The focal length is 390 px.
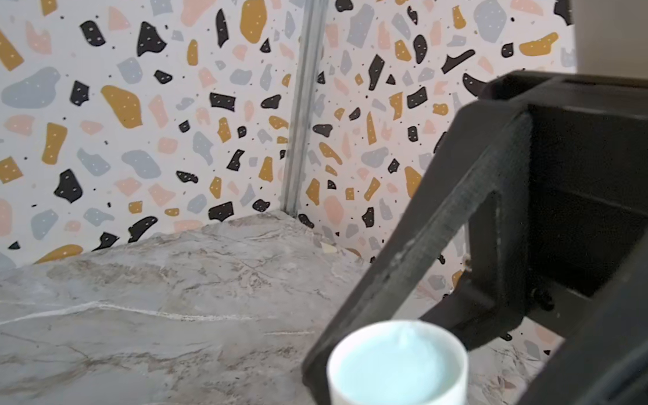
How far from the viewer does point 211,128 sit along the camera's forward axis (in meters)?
0.762

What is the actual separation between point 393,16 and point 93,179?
0.539 m

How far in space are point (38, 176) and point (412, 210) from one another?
0.633 meters

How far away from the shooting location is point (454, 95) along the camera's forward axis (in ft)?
2.300

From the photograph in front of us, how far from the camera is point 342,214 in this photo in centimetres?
88.8

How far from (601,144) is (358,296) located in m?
0.064

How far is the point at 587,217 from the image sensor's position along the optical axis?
91mm

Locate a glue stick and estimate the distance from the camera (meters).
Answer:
(397, 391), 0.055 meters

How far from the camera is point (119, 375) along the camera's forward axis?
443mm

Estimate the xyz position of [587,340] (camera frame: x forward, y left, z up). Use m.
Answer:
(0.051, -0.040, -0.019)

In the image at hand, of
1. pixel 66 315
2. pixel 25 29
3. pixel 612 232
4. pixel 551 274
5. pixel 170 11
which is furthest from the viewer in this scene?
pixel 170 11

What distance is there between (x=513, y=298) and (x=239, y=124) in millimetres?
736

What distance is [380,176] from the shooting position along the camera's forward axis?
815 mm

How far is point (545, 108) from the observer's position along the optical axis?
91mm

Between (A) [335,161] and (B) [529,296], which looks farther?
(A) [335,161]

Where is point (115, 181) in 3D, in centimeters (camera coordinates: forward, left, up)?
(67.4, 29.6, 2.0)

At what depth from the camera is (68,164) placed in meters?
0.625
